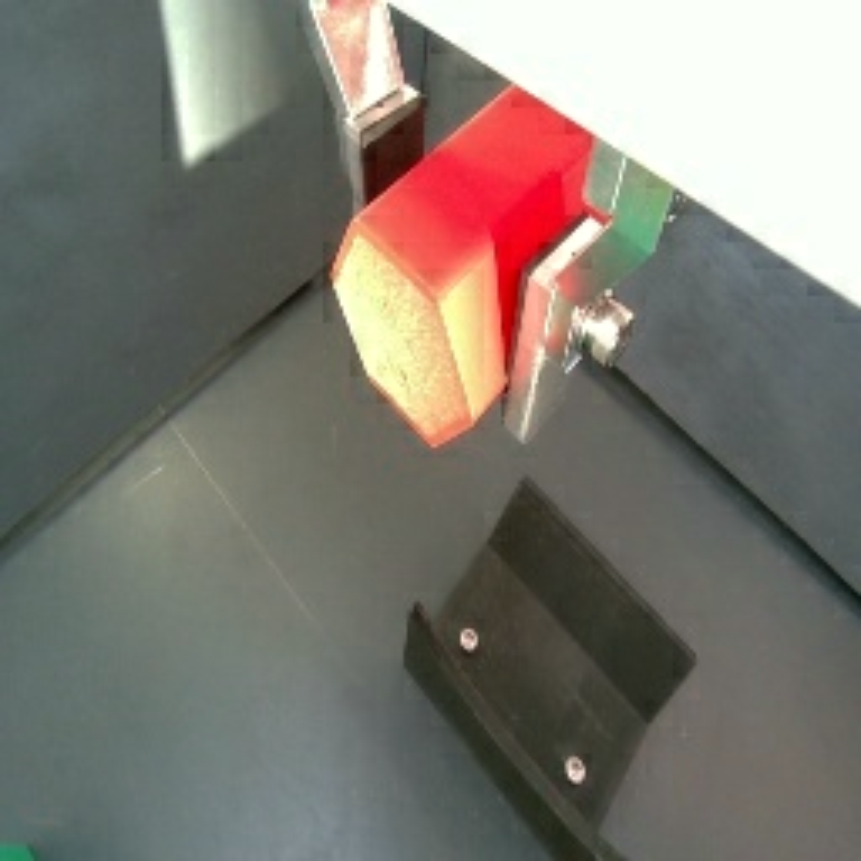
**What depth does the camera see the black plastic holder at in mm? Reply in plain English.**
The distance between the lens and the black plastic holder is 305 mm.

